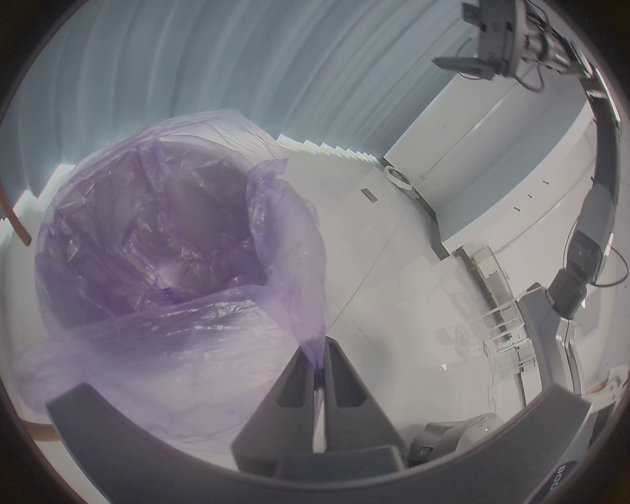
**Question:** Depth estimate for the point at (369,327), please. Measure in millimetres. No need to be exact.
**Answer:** 466

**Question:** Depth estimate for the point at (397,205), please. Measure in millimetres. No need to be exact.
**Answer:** 1321

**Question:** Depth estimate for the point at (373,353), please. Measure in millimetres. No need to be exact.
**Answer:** 419

